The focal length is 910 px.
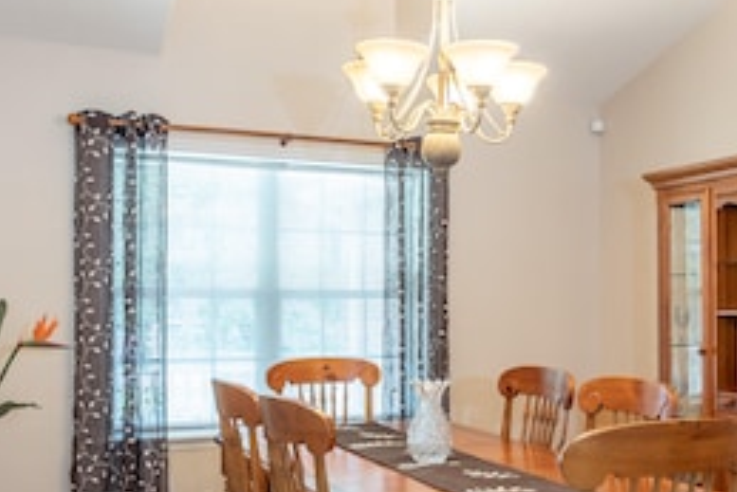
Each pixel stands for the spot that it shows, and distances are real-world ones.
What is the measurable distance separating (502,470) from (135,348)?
2.14m

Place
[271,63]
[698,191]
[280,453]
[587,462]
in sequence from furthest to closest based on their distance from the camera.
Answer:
[271,63] → [698,191] → [280,453] → [587,462]

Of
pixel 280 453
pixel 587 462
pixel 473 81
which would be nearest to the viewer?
pixel 587 462

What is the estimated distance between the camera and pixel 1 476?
13.2 ft

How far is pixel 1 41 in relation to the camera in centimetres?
421

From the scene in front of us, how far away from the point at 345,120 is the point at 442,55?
202 cm

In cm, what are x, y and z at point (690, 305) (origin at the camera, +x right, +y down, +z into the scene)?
(145, 28, 405)

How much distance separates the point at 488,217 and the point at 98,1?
88.5 inches

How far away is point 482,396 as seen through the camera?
4891mm

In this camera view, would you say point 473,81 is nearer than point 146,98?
Yes

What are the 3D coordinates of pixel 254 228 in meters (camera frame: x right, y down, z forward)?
(-0.57, -0.07, 4.62)

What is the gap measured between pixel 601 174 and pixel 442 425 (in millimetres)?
2866

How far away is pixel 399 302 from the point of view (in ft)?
15.3

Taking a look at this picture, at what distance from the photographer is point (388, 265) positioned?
184 inches

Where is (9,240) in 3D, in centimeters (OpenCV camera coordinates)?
(-161, -1, 414)

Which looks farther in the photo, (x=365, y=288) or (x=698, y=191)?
(x=365, y=288)

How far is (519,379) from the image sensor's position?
3450 mm

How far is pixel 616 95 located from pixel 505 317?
4.54 feet

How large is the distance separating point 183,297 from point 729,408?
2555mm

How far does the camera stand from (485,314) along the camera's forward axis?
4970 mm

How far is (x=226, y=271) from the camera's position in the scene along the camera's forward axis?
4544 millimetres

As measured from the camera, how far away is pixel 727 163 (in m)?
3.75

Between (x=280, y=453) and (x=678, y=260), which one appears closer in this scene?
(x=280, y=453)
